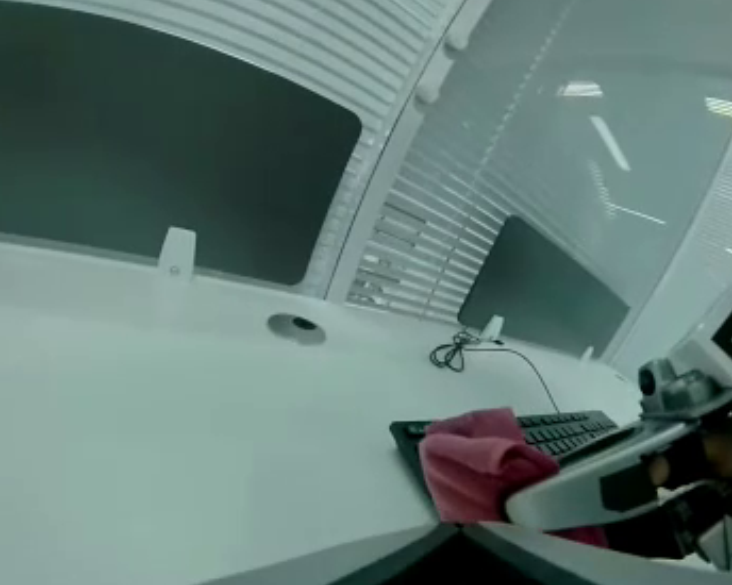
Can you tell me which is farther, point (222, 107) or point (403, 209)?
point (403, 209)

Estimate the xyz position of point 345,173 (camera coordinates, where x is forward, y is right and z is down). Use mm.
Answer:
(471, -32, -169)

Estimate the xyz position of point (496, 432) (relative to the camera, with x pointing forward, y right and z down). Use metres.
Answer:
(0.155, 0.071, 0.077)

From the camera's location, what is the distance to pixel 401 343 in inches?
17.99

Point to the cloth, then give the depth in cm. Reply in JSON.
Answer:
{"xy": [479, 466], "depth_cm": 13.1}

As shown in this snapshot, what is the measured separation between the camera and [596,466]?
0.105 meters

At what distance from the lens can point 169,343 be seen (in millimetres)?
270

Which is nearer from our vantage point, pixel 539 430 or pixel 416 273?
pixel 539 430

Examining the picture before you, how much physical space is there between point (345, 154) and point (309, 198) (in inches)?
2.82

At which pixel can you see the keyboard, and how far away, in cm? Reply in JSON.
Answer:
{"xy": [562, 437], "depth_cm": 29.3}

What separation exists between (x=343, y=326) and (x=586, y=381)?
0.629 metres

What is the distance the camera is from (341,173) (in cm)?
42.7

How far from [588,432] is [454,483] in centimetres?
31.8

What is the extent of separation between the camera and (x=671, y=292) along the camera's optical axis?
3.097 ft

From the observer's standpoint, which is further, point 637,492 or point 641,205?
point 641,205

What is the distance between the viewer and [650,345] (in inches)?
38.06

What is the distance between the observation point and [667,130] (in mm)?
679

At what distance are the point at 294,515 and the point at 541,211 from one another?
0.706 m

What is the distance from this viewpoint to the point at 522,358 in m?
0.621
